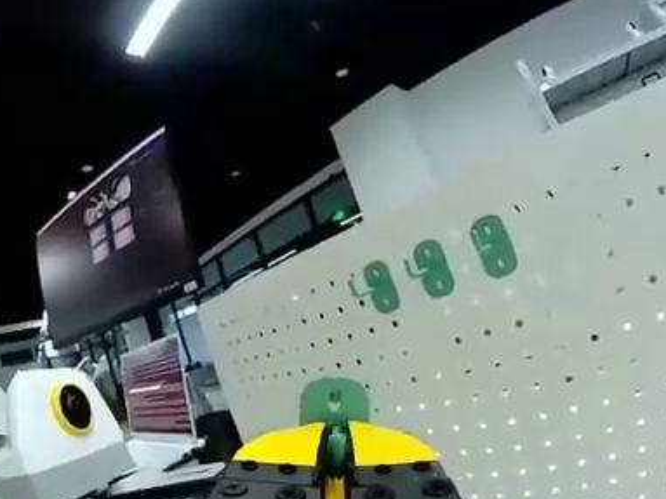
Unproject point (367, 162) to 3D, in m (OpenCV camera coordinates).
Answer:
(0.290, -0.723, 2.992)

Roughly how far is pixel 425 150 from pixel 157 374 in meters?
2.547

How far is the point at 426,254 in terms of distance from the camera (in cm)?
27.8

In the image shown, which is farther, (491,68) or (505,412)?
(491,68)

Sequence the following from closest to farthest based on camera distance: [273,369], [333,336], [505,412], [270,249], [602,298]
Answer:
1. [602,298]
2. [505,412]
3. [333,336]
4. [273,369]
5. [270,249]

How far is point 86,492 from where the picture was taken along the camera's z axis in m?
0.107

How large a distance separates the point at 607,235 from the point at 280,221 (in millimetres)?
4427

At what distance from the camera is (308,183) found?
409.1 centimetres

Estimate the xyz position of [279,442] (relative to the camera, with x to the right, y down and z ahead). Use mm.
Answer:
(-14, 51, 87)

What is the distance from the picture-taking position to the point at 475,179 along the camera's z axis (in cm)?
24.7

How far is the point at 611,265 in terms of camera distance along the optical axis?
19.1 cm

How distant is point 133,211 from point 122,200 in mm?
48

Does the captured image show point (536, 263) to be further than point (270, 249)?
No

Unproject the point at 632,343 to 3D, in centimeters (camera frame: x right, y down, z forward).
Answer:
(20.2, 6.3, 18.2)

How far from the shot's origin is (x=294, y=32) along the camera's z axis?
2128 mm

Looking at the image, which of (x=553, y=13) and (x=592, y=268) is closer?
(x=592, y=268)

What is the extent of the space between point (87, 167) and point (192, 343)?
333.5 cm

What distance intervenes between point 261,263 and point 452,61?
3386 millimetres

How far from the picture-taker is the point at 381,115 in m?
2.895

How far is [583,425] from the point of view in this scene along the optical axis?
0.203m

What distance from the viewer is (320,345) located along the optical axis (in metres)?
0.360

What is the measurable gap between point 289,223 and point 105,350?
2.693 metres

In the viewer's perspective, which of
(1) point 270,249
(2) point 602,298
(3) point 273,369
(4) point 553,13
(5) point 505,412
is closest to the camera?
(2) point 602,298
